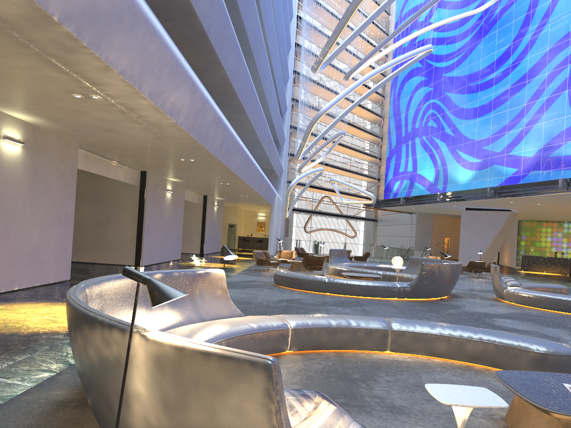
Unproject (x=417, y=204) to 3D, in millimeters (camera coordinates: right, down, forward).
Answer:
(9613, -1894, 35874)

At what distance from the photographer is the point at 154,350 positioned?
229cm

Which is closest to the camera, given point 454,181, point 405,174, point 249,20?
point 249,20

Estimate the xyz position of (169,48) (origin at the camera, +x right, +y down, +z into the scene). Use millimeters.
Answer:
(-1761, -2761, 7487)

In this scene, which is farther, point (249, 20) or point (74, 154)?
point (249, 20)

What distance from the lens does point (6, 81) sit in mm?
7159

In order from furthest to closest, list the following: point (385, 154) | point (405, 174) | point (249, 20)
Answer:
point (385, 154) → point (405, 174) → point (249, 20)

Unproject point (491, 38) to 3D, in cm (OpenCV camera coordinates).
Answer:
(1254, -1170, 3008)

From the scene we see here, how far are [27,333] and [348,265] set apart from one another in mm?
15021

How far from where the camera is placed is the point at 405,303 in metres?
11.9

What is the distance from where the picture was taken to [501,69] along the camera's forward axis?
95.1ft

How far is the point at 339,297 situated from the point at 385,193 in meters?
31.7

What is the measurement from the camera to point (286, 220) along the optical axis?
2022 inches

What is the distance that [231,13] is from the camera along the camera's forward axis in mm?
17525

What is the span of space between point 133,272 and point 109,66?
15.6 ft

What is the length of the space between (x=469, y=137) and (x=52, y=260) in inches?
1076

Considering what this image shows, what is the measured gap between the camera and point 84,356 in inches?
113

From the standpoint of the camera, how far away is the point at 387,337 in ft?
21.0

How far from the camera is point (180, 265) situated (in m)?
19.4

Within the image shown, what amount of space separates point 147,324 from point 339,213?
49.8 metres

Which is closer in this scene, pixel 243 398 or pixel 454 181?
pixel 243 398

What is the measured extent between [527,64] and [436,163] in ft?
31.4

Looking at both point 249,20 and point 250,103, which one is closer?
point 249,20
